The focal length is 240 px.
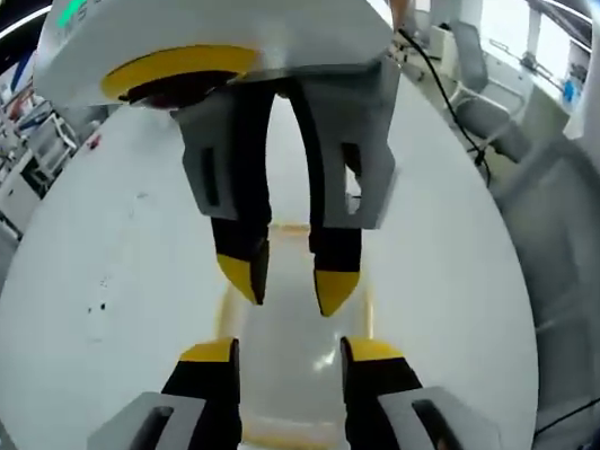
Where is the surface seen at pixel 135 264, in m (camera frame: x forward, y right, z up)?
(0.275, -0.228, -0.055)

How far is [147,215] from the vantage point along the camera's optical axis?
0.327 metres

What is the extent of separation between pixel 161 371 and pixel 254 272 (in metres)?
0.195

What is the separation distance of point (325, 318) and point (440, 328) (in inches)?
4.92

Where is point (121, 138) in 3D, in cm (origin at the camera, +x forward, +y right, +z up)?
(53.5, -53.1, 26.3)

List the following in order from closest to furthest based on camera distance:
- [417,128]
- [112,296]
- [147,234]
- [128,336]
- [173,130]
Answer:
1. [128,336]
2. [112,296]
3. [147,234]
4. [417,128]
5. [173,130]

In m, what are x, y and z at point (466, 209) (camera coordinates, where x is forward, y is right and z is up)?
(0.288, 0.242, 0.024)

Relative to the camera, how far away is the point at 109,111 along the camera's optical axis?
121.5 centimetres

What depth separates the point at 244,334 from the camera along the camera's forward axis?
220mm

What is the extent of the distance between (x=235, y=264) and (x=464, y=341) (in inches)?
9.57

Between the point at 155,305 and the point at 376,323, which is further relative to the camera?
the point at 155,305

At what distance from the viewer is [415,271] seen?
0.803 feet

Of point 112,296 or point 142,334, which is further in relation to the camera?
point 112,296

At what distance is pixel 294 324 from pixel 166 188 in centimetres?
30.7

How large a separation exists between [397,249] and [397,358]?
206 millimetres

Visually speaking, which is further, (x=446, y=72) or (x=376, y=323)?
(x=446, y=72)

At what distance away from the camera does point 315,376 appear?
191mm

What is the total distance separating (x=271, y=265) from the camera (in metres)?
0.264

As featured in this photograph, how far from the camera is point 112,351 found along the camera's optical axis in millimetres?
200

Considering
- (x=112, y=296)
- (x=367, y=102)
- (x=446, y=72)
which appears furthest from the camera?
(x=446, y=72)

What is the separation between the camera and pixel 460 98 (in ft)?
3.097

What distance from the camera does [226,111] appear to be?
8.1 cm

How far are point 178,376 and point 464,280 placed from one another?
0.945 ft
